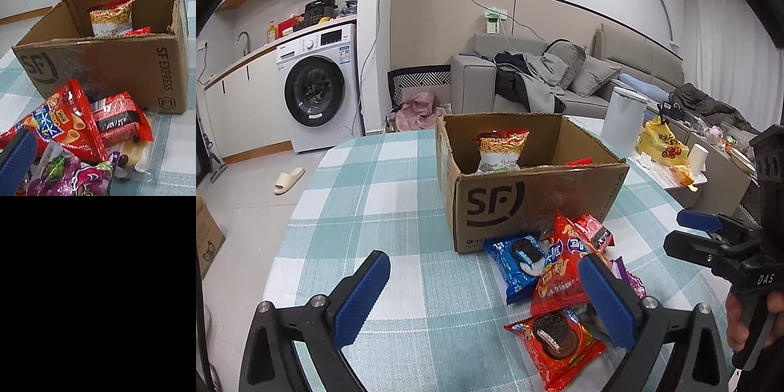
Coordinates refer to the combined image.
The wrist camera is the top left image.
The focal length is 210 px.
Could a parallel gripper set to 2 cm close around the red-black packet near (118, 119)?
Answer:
No.
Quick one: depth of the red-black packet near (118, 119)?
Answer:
Approximately 20.6 cm.
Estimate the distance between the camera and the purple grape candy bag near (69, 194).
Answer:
Approximately 14.3 cm.
